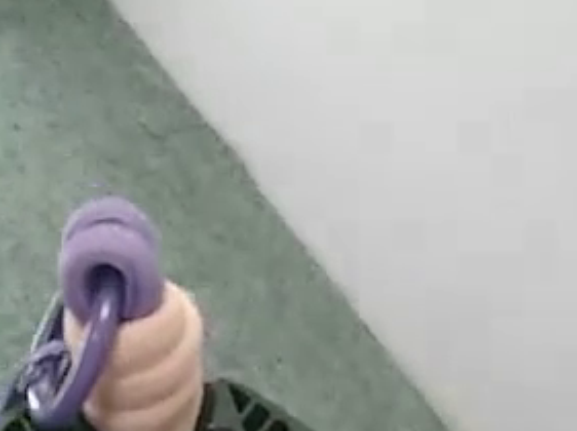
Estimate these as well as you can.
farther object (the spot at (399, 85) | the spot at (276, 429))	The spot at (399, 85).
camera-to-spot at (206, 403) distance	11.8 centimetres.
the spot at (187, 99) vs the spot at (261, 356) nearer camera	The spot at (261, 356).
the spot at (68, 76) camera depth	54.6 centimetres.
